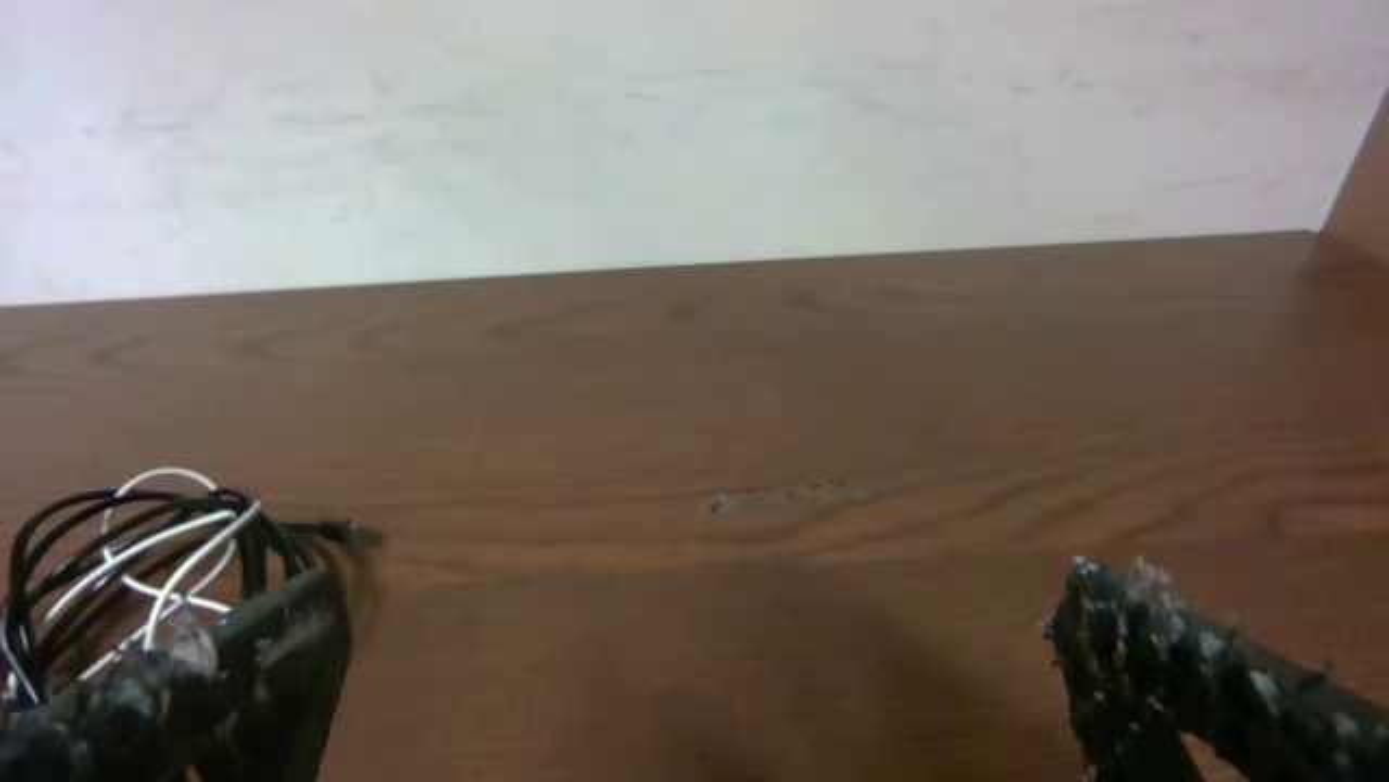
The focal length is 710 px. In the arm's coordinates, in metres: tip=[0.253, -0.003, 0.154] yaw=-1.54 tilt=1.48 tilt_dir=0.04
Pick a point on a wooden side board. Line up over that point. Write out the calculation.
Wooden side board: pixel (741, 485)
Going straight down, the gripper lands: below the image
Error right in the image ≈ 0.014 m
Error up in the image ≈ 0.231 m
Image right, in the arm's axes = (cos(yaw), sin(yaw)) = (cos(-1.54), sin(-1.54)) = (0.031, -1.000)
Image up, in the arm's axes = (-sin(yaw), cos(yaw)) = (1.000, 0.031)
Move = error right × image right + error up × image up = 0.014 × (0.031, -1.000) + 0.231 × (1.000, 0.031) = (0.231, -0.007) m
Target = tip + move = (0.253, -0.003) + (0.231, -0.007) = (0.484, -0.010) m
Length of the move = √(0.231² + (-0.007)²) = 0.231 m
Lined up before the move (within 0.02 m)? 0.231 ≥ 0.02, so no
